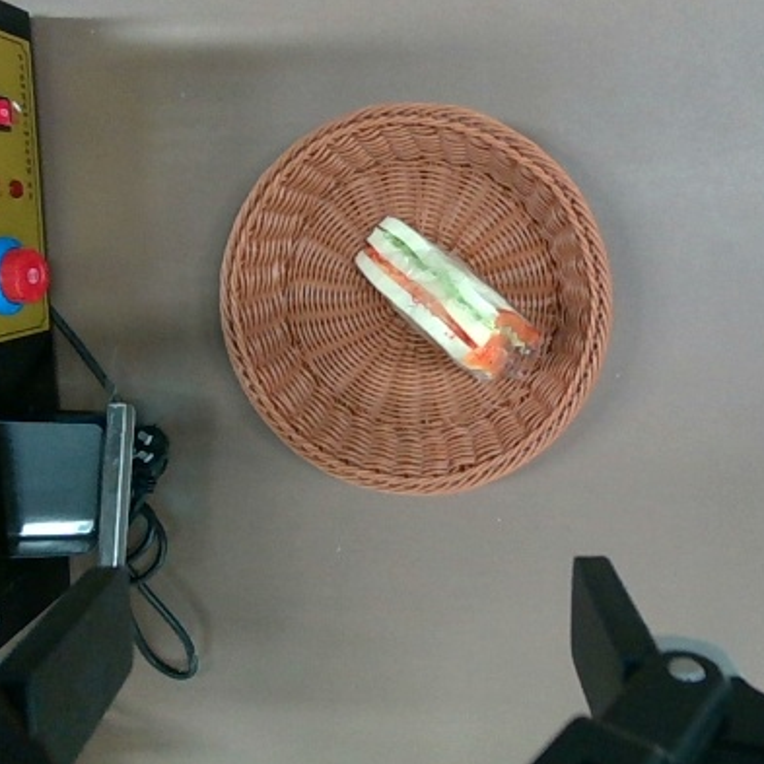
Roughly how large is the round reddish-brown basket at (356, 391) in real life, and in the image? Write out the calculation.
Real span ~ 29.0 cm
Edge pixels: (415, 105), (415, 492)
Span in the image = 492 - 105 = 387 px
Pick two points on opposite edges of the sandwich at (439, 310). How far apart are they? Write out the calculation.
Real span ~ 5.6 cm
Edge pixels: (422, 331), (471, 273)
Span in the image = sqrt((471 - 422)**2 + (331 - 273)**2) = 76 px
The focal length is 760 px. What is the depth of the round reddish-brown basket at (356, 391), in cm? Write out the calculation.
Depth = focal length * real span / span in the image = 760 * 29.0 / 387 = 57.0 cm
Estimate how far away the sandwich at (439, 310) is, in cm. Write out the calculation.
Depth = focal length * real span / span in the image = 760 * 5.6 / 76 = 56.0 cm
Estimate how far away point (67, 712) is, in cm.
11.7
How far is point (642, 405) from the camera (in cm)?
61.8
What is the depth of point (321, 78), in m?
0.60
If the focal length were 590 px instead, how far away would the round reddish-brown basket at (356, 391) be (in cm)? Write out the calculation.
Depth = focal length * real span / span in the image = 590 * 29.0 / 387 = 44.2 cm
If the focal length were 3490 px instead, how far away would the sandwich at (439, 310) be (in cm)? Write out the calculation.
Depth = focal length * real span / span in the image = 3490 * 5.6 / 76 = 257.2 cm
